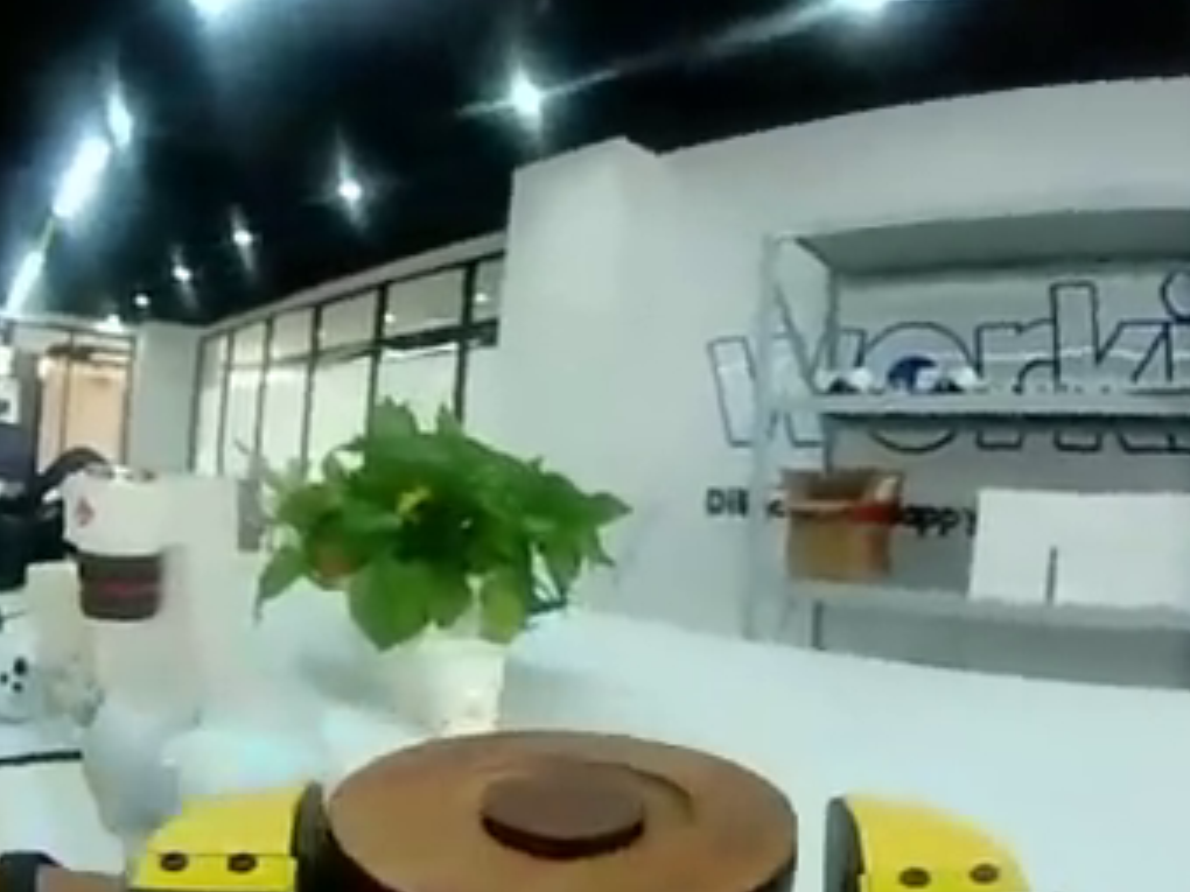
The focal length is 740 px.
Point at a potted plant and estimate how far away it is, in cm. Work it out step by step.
Position in the image: (446, 536)
Endpoints: (319, 466), (531, 620)
Size in pixels = √((531 - 319)² + (620 - 466)²) = 262 px
Physical size ≈ 27.1 cm
Depth = focal length · physical size / size in pixels = 740 · 27.1 / 262 = 76.5 cm
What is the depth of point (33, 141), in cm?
309.9
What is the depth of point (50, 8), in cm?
205.1
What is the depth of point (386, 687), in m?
0.712
